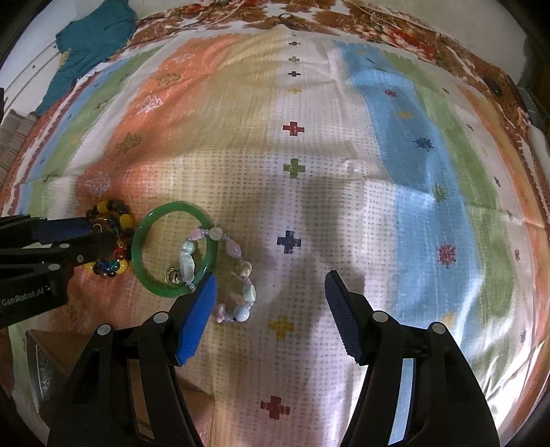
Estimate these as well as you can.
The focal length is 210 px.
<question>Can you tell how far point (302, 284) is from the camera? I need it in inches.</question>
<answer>about 5.2 in</answer>
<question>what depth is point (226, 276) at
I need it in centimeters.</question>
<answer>about 13.7 cm</answer>
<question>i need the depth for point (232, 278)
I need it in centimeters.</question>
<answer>about 13.7 cm</answer>
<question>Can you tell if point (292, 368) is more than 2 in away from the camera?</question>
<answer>yep</answer>
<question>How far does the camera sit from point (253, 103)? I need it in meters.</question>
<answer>about 0.197 m</answer>
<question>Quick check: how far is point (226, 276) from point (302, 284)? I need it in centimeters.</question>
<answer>about 5.1 cm</answer>
